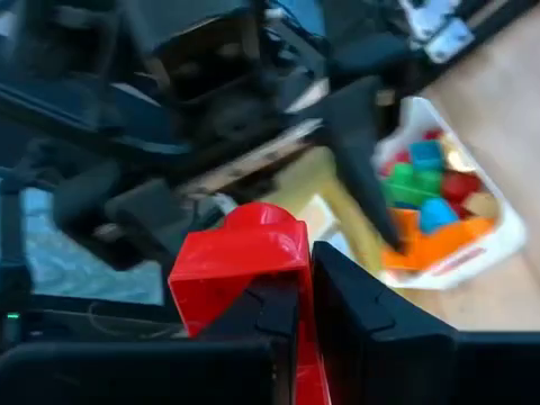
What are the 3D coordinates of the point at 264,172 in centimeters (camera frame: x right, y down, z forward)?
(-0.3, -1.6, 20.0)

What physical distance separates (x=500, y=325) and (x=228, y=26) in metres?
0.375

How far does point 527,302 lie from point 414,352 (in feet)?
1.268

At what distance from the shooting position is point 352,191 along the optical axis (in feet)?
0.574

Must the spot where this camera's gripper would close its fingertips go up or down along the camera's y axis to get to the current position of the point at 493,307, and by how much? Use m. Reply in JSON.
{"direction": "down", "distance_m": 0.089}

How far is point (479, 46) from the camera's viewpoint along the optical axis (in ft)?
1.525

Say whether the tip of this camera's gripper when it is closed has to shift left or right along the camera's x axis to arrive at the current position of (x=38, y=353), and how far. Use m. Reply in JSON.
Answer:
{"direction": "left", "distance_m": 0.034}

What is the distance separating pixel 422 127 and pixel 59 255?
2.292 metres

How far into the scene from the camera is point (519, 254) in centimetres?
36.1

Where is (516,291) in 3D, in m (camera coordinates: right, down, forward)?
(0.243, 0.088, 0.353)

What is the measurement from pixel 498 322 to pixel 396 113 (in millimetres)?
277

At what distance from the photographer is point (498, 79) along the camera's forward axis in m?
0.433

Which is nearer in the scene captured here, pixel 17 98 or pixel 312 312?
pixel 312 312

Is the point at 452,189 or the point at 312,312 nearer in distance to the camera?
the point at 312,312

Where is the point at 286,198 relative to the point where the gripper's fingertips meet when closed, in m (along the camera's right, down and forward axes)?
(0.016, -0.025, 0.531)

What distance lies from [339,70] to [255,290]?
0.447 ft

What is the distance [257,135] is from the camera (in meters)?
0.181

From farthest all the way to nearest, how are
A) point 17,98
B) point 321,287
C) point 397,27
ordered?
1. point 17,98
2. point 397,27
3. point 321,287

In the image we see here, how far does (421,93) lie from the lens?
1.700 ft

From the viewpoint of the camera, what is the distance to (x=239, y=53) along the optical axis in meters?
0.163

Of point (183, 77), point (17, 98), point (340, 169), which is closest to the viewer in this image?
point (183, 77)

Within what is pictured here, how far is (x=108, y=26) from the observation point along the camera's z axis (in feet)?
0.609

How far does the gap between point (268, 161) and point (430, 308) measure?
12.82 inches

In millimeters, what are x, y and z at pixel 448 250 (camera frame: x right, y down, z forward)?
(172, 46, 349)

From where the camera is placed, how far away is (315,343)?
0.091 m

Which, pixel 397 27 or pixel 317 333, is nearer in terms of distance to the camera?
pixel 317 333

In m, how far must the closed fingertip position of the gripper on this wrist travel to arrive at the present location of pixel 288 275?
0.030
